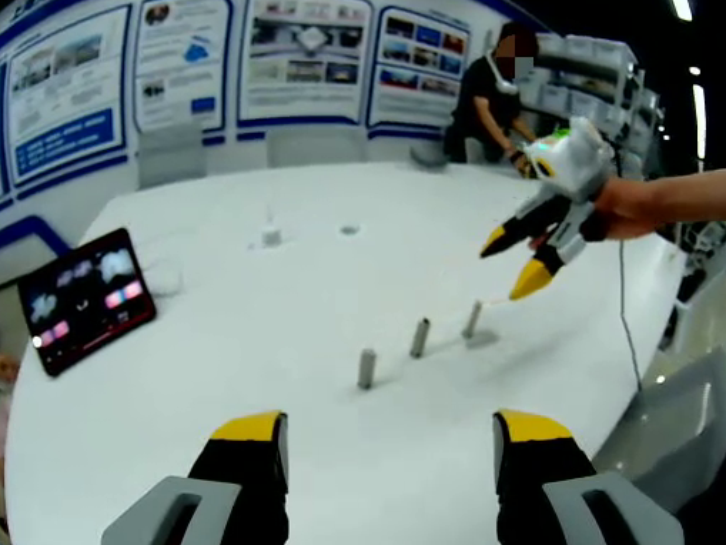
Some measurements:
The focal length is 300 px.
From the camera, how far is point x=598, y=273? 593 mm.
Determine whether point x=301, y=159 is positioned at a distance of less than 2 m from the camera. Yep.
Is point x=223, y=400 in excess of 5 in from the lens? Yep.
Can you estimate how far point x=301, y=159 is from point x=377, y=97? 1440 mm.
